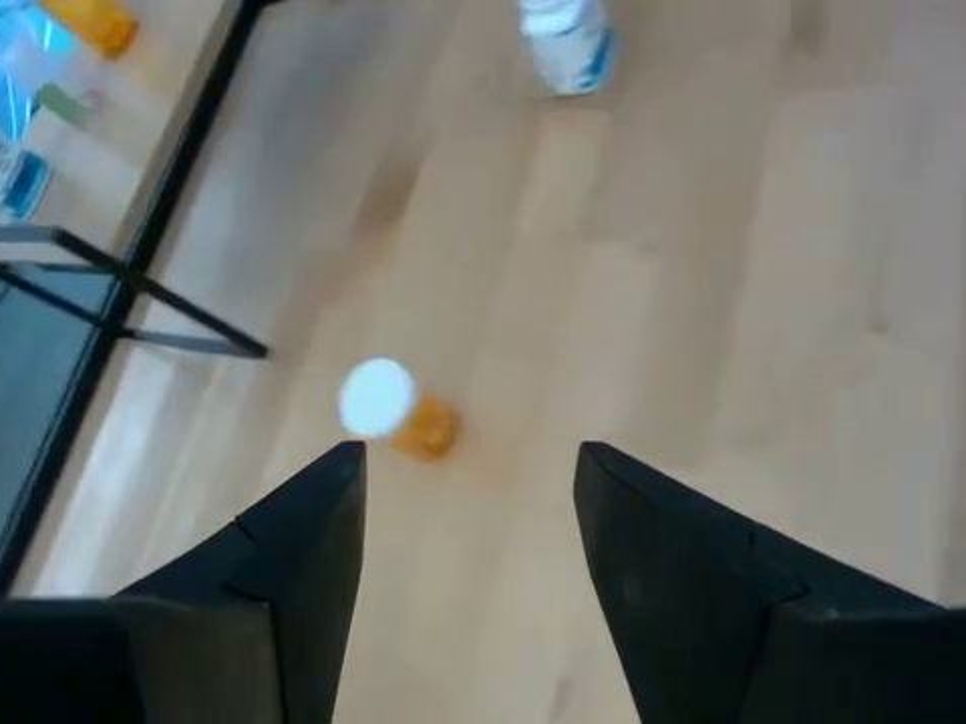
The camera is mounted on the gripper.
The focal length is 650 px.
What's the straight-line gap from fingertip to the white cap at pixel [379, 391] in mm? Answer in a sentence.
Measured from the fingertips, the white cap at pixel [379, 391] is 249 mm away.
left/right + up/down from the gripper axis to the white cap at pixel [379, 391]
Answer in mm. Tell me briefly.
Go 28 mm left and 78 mm down.
